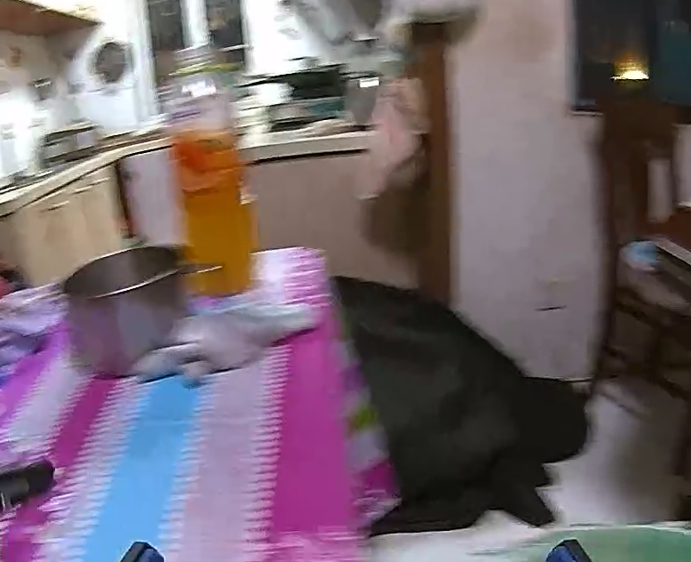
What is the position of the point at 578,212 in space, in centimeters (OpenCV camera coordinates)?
(68.2, -22.9, 151.6)

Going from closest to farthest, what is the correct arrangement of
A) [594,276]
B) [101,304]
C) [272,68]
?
[101,304] → [594,276] → [272,68]

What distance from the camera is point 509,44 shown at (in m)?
1.337

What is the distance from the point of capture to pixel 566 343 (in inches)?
64.86

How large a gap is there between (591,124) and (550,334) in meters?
0.671

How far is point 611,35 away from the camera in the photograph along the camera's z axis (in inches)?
54.87

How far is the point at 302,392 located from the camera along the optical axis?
428 mm

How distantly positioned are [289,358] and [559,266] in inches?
50.88

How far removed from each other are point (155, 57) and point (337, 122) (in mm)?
2114

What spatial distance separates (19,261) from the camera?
1652 mm

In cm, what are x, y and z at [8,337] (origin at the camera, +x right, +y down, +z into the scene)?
(-37.9, 4.4, 53.0)

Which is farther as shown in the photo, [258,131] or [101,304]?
[258,131]

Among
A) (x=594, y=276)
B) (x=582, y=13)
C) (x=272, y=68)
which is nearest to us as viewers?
(x=582, y=13)

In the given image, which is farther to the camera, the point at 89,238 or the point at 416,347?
the point at 89,238

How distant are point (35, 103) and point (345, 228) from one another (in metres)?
2.304

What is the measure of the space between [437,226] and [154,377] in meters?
1.131

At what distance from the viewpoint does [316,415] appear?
39.7cm

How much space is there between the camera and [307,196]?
1.687 meters

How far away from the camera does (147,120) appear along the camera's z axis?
3.342m

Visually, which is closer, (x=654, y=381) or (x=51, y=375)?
(x=51, y=375)

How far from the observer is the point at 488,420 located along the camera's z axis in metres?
1.295

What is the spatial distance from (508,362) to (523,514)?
500 mm

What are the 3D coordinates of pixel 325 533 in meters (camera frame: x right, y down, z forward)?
(-0.012, 0.141, 0.285)
